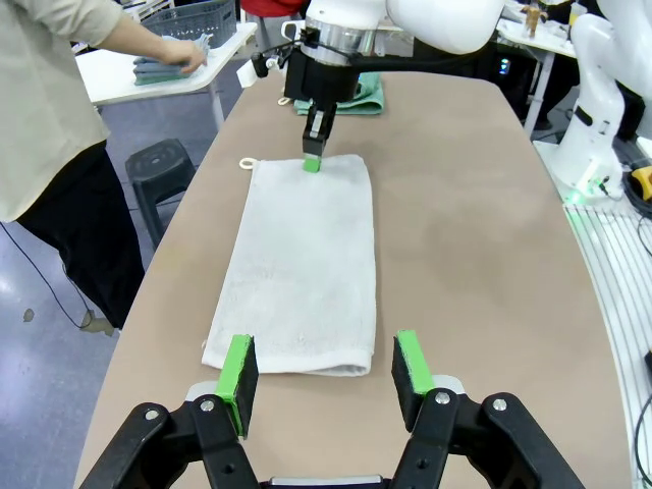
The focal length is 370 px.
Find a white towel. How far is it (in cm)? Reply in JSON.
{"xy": [300, 282], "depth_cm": 43.1}
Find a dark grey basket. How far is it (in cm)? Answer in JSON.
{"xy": [211, 17], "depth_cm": 95.2}
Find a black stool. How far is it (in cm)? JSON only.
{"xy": [159, 170], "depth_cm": 136.6}
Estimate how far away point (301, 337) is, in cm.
38.5
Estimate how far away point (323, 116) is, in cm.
45.1
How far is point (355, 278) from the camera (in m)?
0.43
